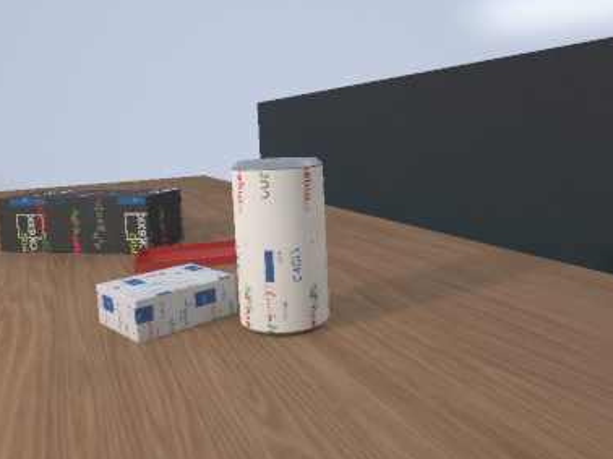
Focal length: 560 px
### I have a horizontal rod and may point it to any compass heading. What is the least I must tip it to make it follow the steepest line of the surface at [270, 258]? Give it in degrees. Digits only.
90

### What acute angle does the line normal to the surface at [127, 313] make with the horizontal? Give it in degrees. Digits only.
0

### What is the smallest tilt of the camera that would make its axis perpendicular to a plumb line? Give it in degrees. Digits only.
10

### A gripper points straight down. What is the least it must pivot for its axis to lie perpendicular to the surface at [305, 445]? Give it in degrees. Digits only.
0

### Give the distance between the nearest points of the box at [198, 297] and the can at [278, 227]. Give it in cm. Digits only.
1.5

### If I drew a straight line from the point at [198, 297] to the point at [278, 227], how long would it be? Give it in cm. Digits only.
9.3

